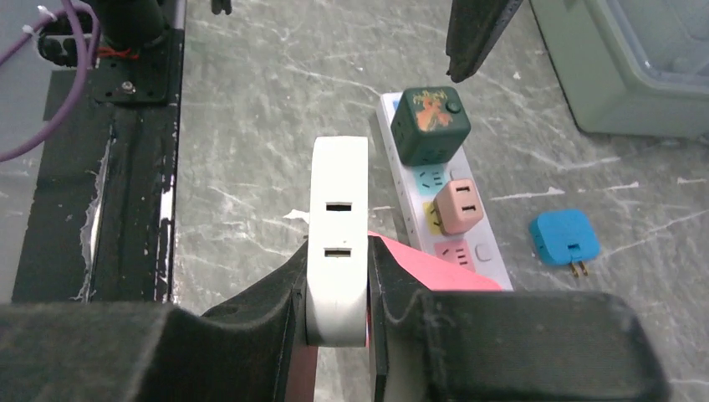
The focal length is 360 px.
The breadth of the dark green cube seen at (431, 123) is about 7.5 centimeters.
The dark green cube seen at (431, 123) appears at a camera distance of 33.0 centimeters.
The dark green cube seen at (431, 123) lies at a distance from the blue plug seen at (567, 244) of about 20.2 centimeters.
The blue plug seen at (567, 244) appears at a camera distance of 38.4 centimeters.
